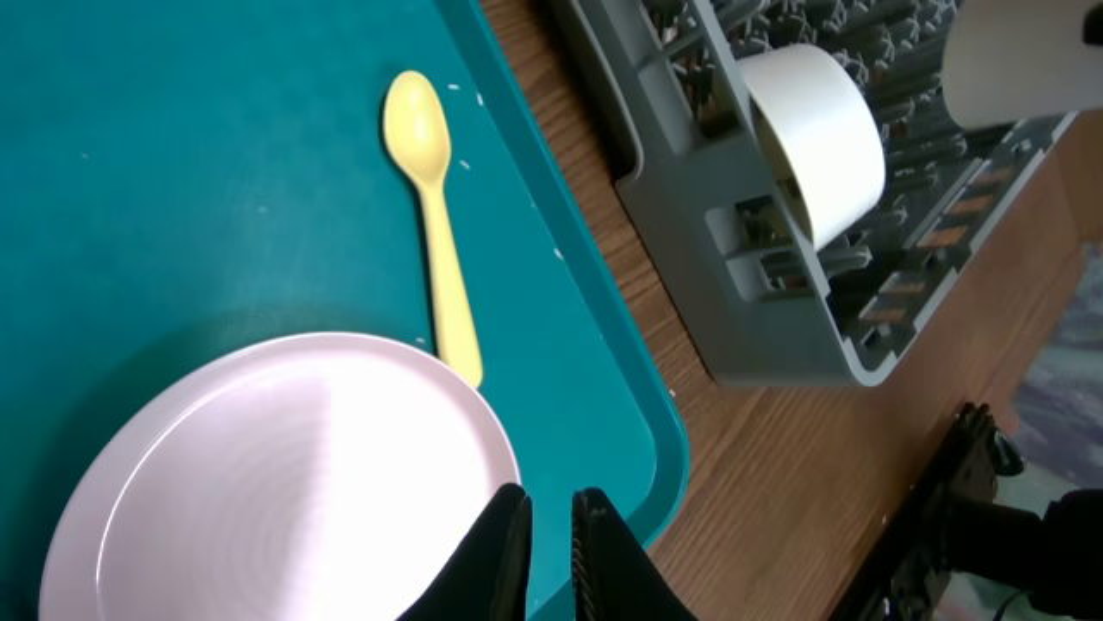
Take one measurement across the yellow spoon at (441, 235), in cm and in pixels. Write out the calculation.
Actual size ≈ 15.6 cm
Opposite edges: (401, 74), (478, 384)
Size in pixels = √((478 − 401)² + (384 − 74)²) = 319 px
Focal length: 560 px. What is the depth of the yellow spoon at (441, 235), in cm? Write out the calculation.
Distance = focal length × actual size / size in pixels = 560 × 15.6 / 319 = 27.4 cm
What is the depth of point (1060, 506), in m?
0.402
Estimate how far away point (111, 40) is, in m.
0.221
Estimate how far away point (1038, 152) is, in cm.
44.5
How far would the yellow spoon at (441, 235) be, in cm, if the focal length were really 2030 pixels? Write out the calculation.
Distance = focal length × actual size / size in pixels = 2030 × 15.6 / 319 = 99.3 cm
